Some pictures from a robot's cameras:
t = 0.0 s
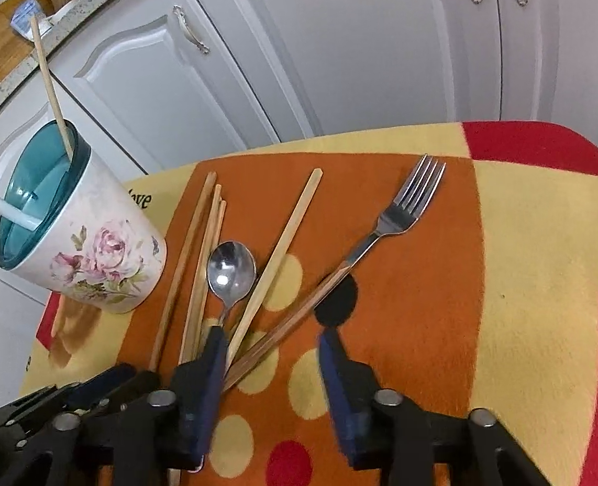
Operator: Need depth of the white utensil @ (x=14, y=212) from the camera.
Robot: 0.196m
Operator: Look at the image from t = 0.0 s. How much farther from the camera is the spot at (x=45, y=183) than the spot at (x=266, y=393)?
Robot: 0.048m
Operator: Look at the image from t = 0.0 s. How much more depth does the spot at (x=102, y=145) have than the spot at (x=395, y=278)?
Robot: 0.524m
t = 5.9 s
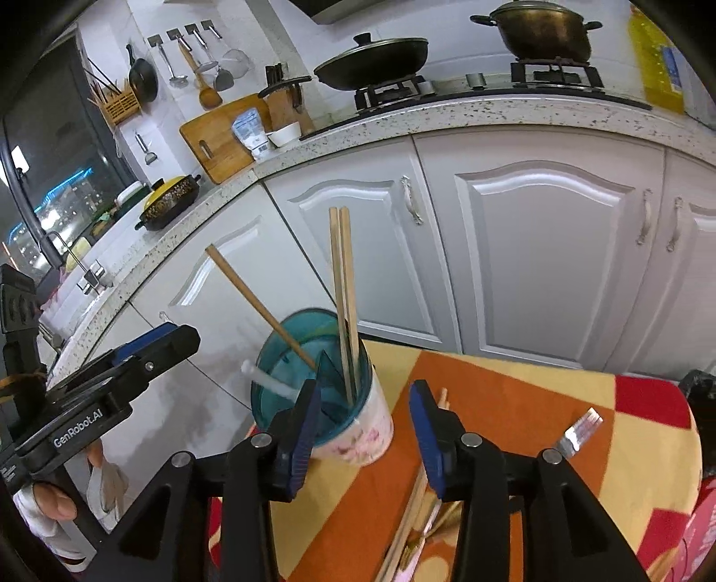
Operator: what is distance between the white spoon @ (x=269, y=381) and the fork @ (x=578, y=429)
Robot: 0.321m
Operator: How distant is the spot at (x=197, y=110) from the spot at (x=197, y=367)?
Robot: 0.894m
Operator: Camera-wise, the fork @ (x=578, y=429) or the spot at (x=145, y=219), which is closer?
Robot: the fork @ (x=578, y=429)
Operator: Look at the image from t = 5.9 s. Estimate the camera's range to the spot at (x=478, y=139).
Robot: 0.339m
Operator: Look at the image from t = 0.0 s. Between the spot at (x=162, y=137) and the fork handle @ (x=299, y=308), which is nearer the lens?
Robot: the fork handle @ (x=299, y=308)
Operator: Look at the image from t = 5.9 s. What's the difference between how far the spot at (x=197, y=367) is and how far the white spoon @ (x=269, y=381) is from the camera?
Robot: 0.352m
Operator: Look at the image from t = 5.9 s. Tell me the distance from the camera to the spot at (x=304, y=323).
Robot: 0.266m
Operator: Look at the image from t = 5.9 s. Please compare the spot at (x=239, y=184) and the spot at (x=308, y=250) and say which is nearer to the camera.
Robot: the spot at (x=239, y=184)
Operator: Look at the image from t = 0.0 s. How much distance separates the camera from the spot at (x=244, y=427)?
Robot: 0.167m
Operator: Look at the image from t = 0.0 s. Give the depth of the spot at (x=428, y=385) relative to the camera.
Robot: 0.148m
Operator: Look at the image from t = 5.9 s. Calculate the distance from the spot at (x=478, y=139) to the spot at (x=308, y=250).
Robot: 0.597m
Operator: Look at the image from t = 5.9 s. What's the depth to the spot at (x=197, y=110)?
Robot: 0.652m
